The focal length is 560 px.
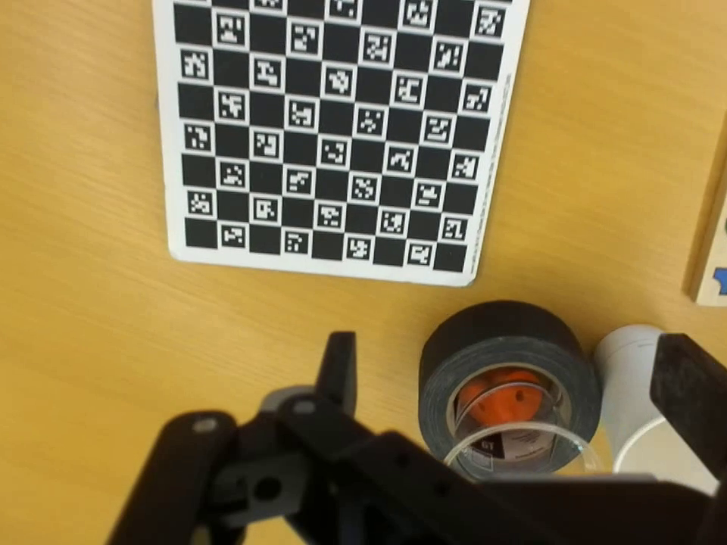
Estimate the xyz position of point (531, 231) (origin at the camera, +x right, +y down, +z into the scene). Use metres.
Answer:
(0.109, -0.027, 0.355)

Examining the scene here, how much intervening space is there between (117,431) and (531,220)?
36.4 cm

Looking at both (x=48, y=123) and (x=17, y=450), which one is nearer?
(x=48, y=123)

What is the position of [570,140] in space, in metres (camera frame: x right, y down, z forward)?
(0.125, -0.080, 0.328)

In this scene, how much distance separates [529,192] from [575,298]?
84 millimetres

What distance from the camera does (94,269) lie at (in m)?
0.401

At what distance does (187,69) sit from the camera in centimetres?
31.8

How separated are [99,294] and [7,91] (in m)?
0.140

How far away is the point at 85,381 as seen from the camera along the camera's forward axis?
0.445m

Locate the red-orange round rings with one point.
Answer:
[502, 400]

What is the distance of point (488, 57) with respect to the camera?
308mm

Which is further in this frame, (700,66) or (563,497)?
(700,66)

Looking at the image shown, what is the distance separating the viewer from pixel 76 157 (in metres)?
0.368

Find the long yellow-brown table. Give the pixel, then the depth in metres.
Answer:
(66, 317), 0.421 metres

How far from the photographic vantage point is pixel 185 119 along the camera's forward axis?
1.085 feet

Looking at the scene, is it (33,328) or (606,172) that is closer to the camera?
(606,172)

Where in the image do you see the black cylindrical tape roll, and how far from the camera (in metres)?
(507, 325), 0.347 metres

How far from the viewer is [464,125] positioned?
12.77 inches

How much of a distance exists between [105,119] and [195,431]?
1.003 feet

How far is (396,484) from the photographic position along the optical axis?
8.5cm
